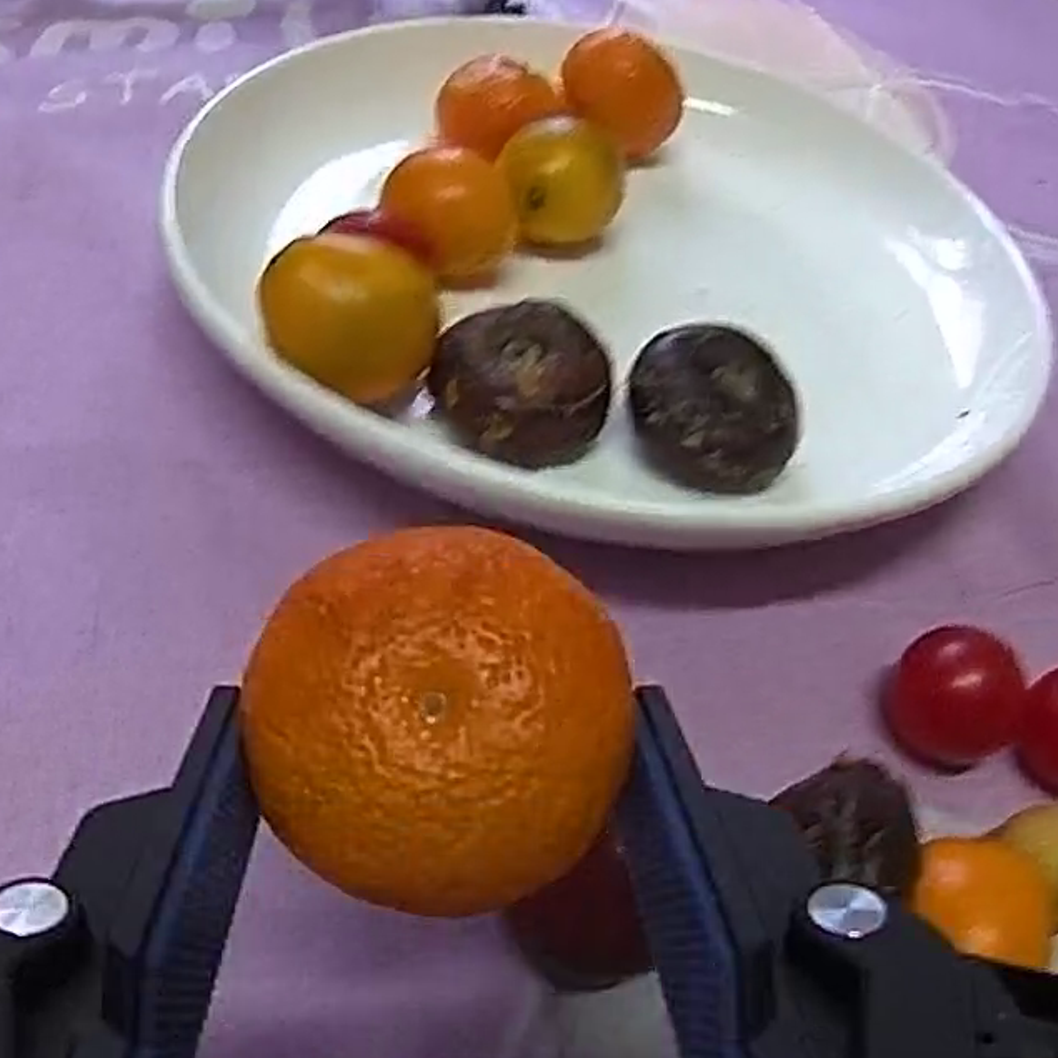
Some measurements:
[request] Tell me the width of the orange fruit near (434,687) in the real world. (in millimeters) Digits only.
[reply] 43
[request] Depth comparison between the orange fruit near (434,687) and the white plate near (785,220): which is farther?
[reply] white plate
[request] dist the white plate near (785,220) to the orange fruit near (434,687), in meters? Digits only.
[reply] 0.276
